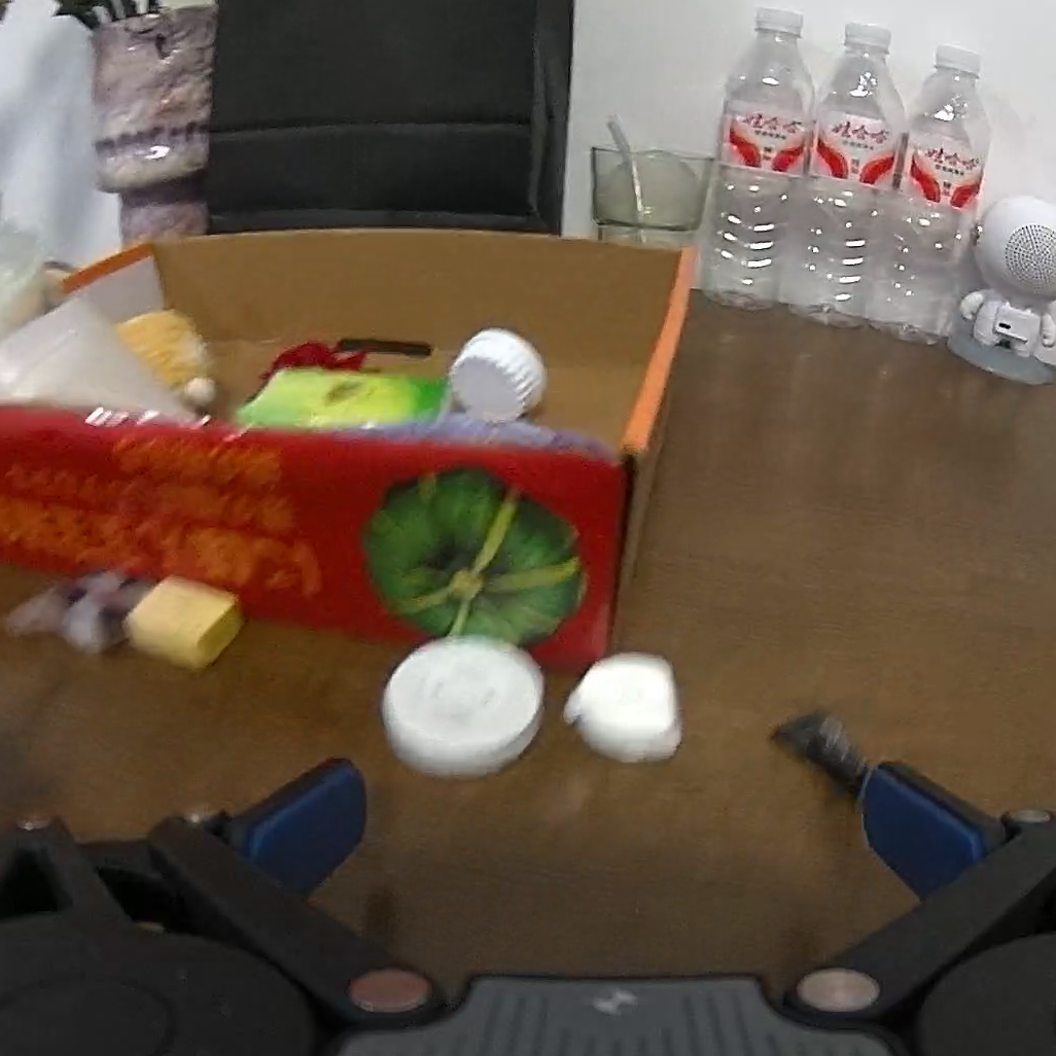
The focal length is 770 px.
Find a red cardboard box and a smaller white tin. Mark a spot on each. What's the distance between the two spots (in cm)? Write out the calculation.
Red cardboard box: at (100, 500), depth ≈ 20.0 cm
Smaller white tin: at (624, 704), depth ≈ 19.7 cm
Difference in the image plane ≈ 17.4 cm
Depth difference = 20.0 - 19.7 = 0.3 cm
Total distance = √(difference in the image plane² + depth difference²) = √(17.4² + 0.3²) = 17.4 cm
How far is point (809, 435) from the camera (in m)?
0.361
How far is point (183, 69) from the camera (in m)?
0.417
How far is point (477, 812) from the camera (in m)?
0.176
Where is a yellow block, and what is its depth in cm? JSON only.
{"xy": [182, 622], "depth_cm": 20.2}
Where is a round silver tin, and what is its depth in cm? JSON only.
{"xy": [461, 704], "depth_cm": 19.2}
